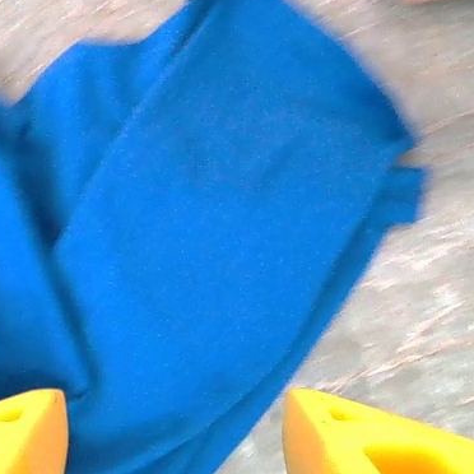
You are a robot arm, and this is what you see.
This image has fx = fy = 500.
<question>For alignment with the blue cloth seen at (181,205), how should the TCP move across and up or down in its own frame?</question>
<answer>right: 4 millimeters, down: 34 millimeters</answer>
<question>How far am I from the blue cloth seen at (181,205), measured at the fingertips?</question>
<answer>178 millimeters</answer>
